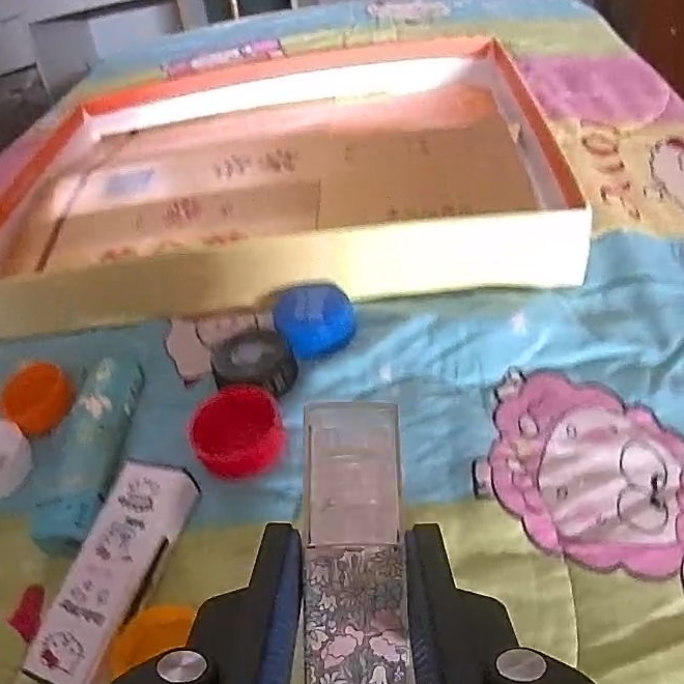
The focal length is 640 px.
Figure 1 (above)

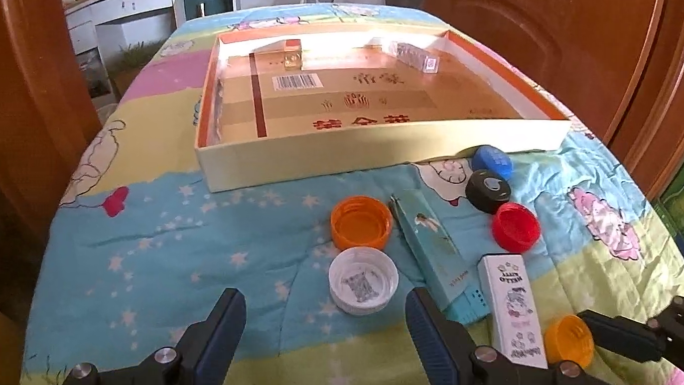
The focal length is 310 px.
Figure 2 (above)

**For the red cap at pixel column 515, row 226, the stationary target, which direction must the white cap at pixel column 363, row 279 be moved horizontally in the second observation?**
right

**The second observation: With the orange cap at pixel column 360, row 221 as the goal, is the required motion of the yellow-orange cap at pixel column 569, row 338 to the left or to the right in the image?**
left

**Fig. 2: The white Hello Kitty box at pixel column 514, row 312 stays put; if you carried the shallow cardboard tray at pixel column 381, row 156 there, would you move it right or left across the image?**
right

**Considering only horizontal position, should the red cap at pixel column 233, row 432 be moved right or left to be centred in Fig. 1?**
right

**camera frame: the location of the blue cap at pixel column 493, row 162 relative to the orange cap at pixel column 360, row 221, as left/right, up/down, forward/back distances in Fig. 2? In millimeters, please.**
right by 96 millimeters; up by 39 millimeters; forward by 31 millimeters

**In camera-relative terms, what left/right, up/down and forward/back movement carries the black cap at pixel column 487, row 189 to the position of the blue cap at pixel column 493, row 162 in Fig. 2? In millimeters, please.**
right by 15 millimeters; up by 20 millimeters; forward by 16 millimeters

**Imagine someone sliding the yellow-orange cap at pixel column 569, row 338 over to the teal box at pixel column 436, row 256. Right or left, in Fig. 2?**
left

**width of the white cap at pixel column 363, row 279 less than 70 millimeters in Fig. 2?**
yes

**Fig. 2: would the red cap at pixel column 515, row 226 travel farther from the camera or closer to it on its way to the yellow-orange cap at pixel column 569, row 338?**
closer

